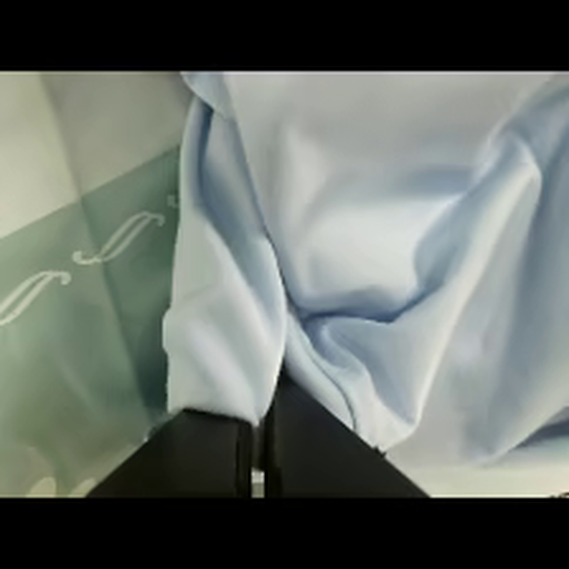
Q1. What distance is the surface at (148,245) from the camera at? [mm]
A1. 192 mm

Q2. camera to the surface at (156,171) distance pls
[mm]
A2. 182 mm

Q3. Could you work out the distance between the surface at (26,113) and the surface at (107,379)? [mm]
A3. 92 mm

Q4. Distance of the surface at (74,245) relative to the surface at (67,130)? [mm]
A4. 32 mm

Q5. Need to know the nearer one: the surface at (26,113) or the surface at (107,379).
A5. the surface at (26,113)

Q6. Is the surface at (67,130) more than 200 mm from where the picture was taken? True or false?
A6. false

Q7. Which one's further back, the surface at (74,245) or the surface at (85,476)?
A7. the surface at (85,476)

Q8. Distance, the surface at (85,476) to the surface at (156,171)? [mm]
A8. 110 mm

